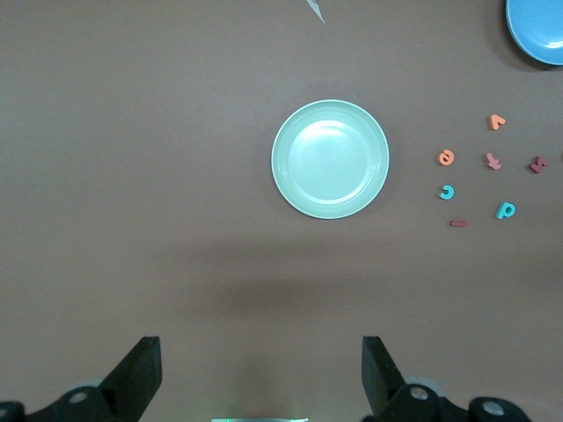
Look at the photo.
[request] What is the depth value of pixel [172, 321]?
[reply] roughly 63.6 cm
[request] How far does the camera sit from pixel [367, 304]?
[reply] roughly 63.5 cm
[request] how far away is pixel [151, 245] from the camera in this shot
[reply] roughly 61.3 cm
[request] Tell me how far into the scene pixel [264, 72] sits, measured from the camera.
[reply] roughly 56.9 cm
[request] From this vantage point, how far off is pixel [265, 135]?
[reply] roughly 58.5 cm
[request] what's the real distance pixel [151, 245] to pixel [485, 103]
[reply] roughly 63.5 cm
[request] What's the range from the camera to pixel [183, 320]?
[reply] roughly 63.6 cm
